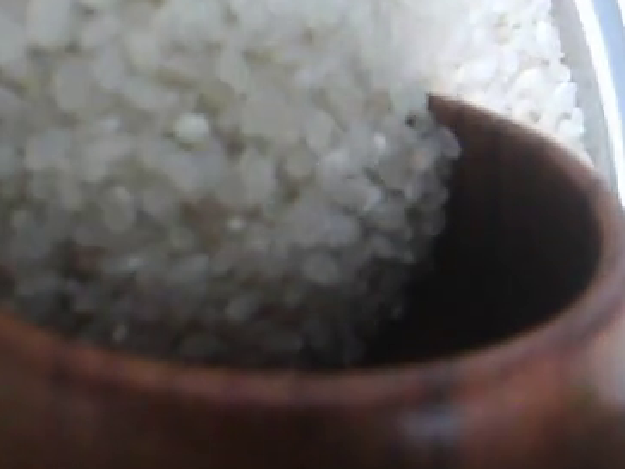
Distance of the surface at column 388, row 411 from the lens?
0.062 m

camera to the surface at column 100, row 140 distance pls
0.088 m

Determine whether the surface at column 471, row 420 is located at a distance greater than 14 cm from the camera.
no

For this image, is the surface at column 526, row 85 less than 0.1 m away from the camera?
no

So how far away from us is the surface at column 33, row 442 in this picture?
0.062 m

